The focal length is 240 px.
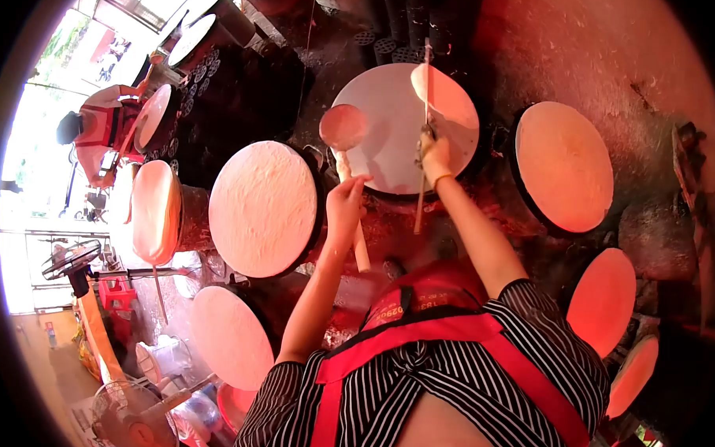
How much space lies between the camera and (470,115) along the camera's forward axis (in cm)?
51.3

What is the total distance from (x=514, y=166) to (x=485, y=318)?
0.442m

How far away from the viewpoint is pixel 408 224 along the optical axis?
138.4cm

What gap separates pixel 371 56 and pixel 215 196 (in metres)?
0.923

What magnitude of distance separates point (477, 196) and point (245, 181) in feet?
2.796

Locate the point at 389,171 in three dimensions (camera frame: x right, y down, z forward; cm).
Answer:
(7.4, -12.0, 55.0)

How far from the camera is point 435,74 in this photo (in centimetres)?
52.8

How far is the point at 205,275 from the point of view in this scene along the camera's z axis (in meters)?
1.612

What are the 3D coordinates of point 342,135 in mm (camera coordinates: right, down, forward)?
(-34, -186, 490)

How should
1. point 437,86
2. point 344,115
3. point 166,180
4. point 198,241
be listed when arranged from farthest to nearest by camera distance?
point 198,241, point 166,180, point 437,86, point 344,115

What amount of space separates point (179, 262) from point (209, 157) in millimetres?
1091

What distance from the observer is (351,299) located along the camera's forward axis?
1.425 m

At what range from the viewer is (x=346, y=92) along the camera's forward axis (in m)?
0.582

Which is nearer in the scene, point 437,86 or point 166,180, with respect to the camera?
point 437,86

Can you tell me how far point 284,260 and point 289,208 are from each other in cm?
13.5

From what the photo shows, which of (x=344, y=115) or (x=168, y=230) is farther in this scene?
(x=168, y=230)

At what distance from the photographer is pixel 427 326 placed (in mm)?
266

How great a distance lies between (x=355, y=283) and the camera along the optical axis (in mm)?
1413

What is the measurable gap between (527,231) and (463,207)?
1.519 ft

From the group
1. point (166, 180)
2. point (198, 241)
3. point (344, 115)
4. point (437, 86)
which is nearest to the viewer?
point (344, 115)

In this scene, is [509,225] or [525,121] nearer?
[525,121]

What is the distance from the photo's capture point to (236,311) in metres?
0.629

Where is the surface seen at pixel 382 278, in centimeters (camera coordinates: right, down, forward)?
(13.9, 31.3, 134.6)
